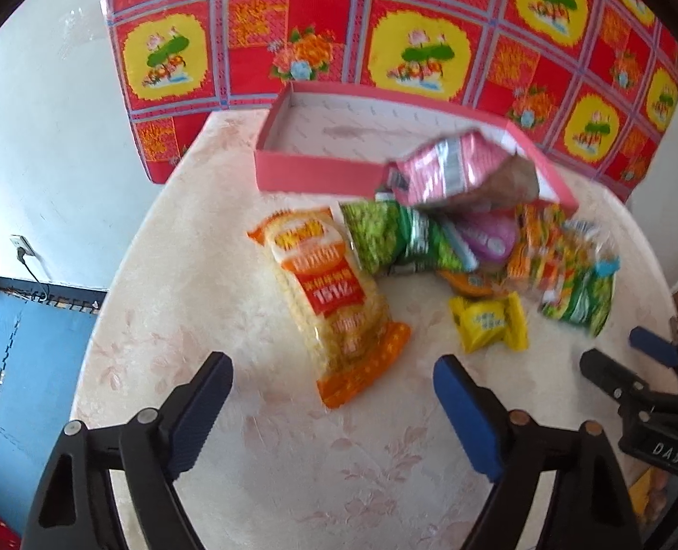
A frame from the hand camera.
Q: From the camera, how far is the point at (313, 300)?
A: It's roughly 12.4cm from the lens.
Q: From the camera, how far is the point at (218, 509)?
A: It's roughly 8.1cm from the lens.
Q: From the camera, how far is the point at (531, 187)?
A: It's roughly 12.4cm from the lens.
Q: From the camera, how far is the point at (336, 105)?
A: It's roughly 29.4cm from the lens.
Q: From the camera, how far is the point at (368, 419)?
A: It's roughly 11.5cm from the lens.
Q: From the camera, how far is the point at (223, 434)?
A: It's roughly 10.2cm from the lens.
